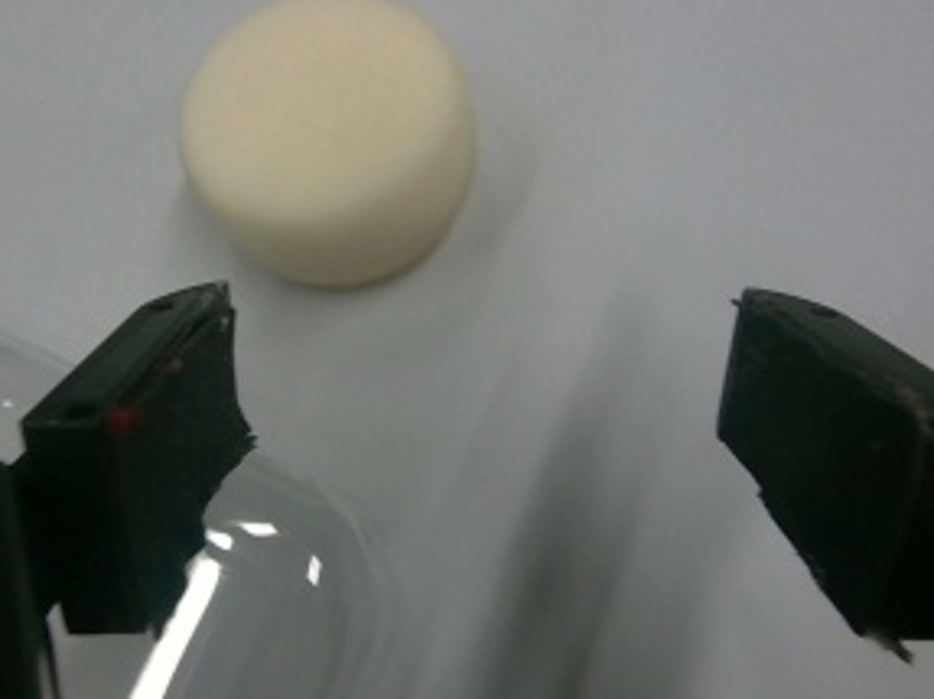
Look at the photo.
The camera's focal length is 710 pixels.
What does the cream foam puck measure across? About 6.1 centimeters, judging by the image.
How far away does the cream foam puck sit from the point where this was shot? Looks like 14.8 centimeters.
